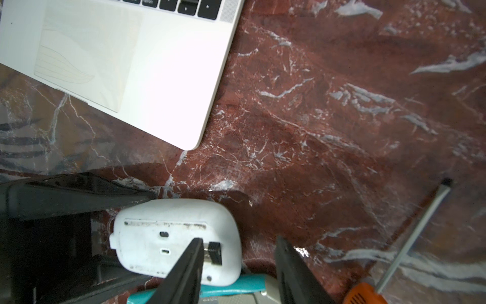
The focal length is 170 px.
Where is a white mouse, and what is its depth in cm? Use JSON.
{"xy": [157, 236], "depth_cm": 12.4}
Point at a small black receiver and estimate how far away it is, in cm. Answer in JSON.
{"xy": [216, 252], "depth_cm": 10.9}
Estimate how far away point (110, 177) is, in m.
0.174
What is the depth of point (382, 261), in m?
0.107
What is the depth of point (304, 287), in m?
0.061
